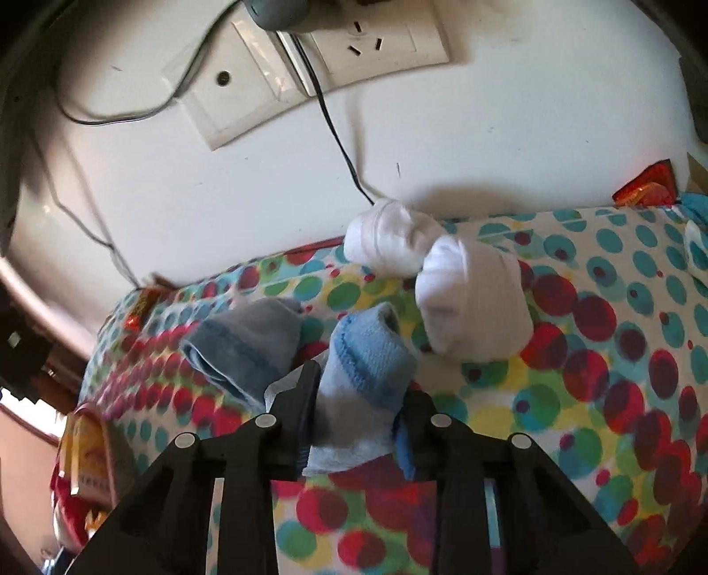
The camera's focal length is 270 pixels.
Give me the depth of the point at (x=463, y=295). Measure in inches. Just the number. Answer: 4.0
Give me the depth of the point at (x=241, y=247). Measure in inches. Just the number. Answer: 9.5
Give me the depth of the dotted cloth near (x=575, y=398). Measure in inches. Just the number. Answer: 3.5
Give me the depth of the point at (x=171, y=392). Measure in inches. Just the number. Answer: 7.6
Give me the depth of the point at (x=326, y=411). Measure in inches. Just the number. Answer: 3.5
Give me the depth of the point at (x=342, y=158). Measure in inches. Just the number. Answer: 6.5
